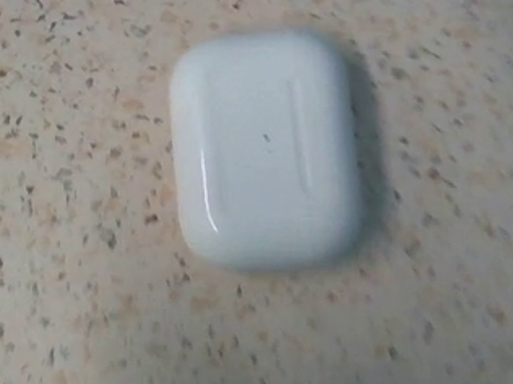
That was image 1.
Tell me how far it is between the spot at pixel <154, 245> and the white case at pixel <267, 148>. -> 4.0 centimetres.
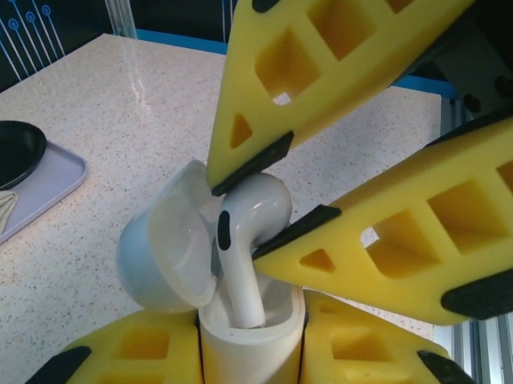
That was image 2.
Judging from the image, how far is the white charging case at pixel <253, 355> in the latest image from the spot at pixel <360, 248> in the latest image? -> 2.6 centimetres.
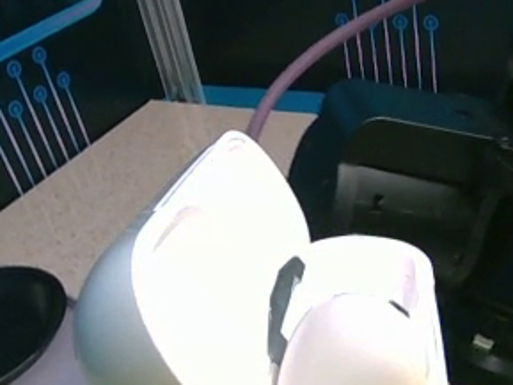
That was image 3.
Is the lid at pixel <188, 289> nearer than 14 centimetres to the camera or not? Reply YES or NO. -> YES.
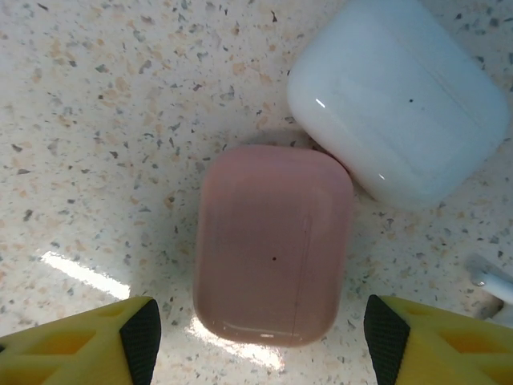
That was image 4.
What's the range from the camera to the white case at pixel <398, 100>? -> 8.1 centimetres.
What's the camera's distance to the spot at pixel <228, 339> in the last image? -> 9.0 centimetres.
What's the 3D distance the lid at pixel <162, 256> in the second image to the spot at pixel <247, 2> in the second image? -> 4.7 centimetres.
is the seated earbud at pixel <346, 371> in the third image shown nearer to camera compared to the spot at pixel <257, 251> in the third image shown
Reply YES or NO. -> YES.
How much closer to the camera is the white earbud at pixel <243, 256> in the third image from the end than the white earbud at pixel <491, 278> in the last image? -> 3.4 centimetres.
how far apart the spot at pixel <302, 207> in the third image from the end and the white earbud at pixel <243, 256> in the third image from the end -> 34.1 centimetres.
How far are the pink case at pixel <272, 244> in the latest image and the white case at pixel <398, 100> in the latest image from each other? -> 5.0 centimetres.
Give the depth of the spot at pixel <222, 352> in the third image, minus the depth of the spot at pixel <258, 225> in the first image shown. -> -8.0 centimetres.
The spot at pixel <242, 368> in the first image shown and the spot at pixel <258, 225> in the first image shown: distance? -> 3.9 centimetres.
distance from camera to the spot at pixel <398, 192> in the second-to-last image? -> 22.2 centimetres.
